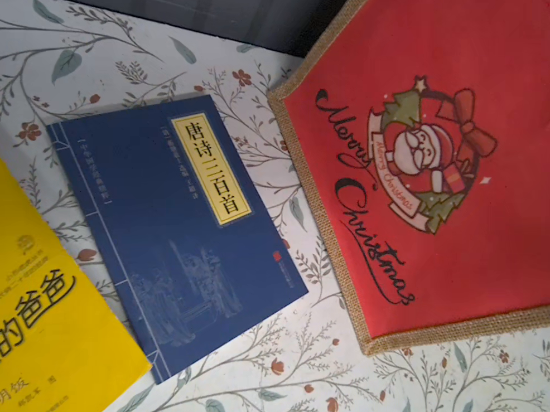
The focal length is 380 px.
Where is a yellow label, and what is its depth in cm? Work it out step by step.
Location: (203, 150)
Endpoints: (187, 116), (236, 219)
Span in pixels = sqrt((236 - 187)^2 + (219 - 116)^2) = 114 px
True span: about 9.2 cm
Depth = focal length * true span / span in pixels = 380 * 9.2 / 114 = 30.7 cm
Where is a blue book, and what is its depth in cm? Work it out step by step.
Location: (196, 256)
Endpoints: (121, 111), (233, 338)
Span in pixels = sqrt((233 - 121)^2 + (338 - 111)^2) = 253 px
True span: about 18.3 cm
Depth = focal length * true span / span in pixels = 380 * 18.3 / 253 = 27.5 cm
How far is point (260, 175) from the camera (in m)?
0.346
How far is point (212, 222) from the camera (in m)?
0.297
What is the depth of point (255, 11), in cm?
37.7
